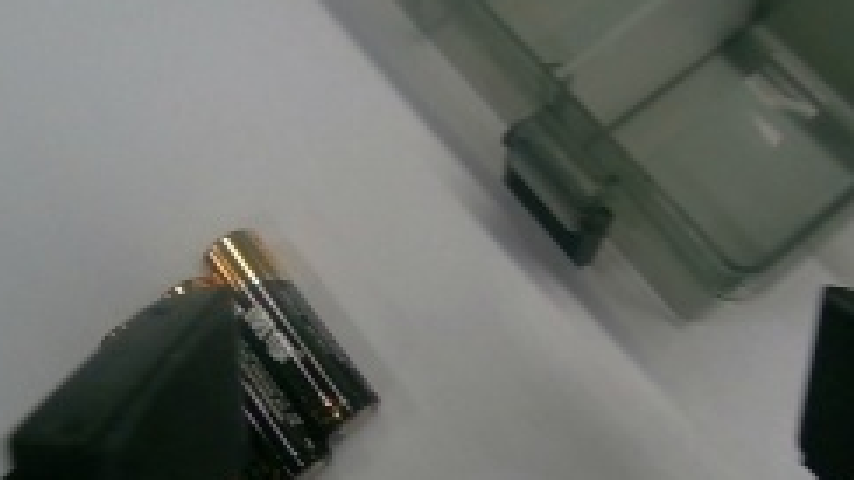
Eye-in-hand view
The small battery at 295,345: how long? No need to be exact.
0.05m
Tell me if the small battery at 295,345 would slide into a 0.03m opening without touching the sides.
yes
